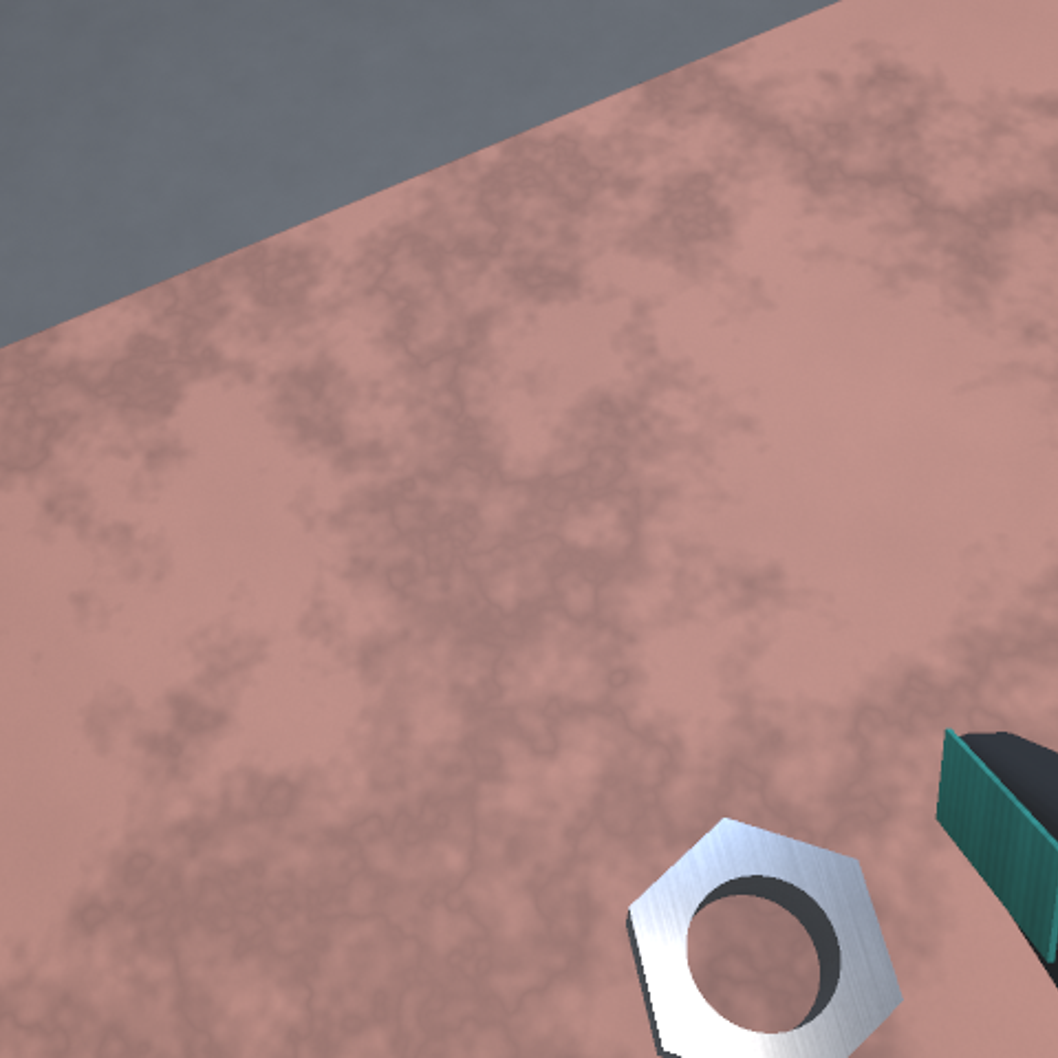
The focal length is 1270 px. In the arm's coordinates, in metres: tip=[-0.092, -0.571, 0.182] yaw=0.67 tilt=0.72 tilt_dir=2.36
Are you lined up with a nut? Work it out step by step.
Nut: pixel (799, 891)
Spot straight below the gripper: (504, 936)
Error right in the image ≈ 0.049 m
Error up in the image ≈ 0.003 m
Image right, in the arm's axes = (cos(yaw), sin(yaw)) = (cos(0.67), sin(0.67)) = (0.784, 0.621)
Image up, in the arm's axes = (-sin(yaw), cos(yaw)) = (-0.621, 0.784)
Move = error right × image right + error up × image up = 0.049 × (0.784, 0.621) + 0.003 × (-0.621, 0.784) = (0.037, 0.033) m
Goal = tip + move = (-0.092, -0.571) + (0.037, 0.033) = (-0.055, -0.538) m
Length of the move = √(0.037² + 0.033²) = 0.050 m
Lined up (within 0.02 m)? 0.050 ≥ 0.02, so no
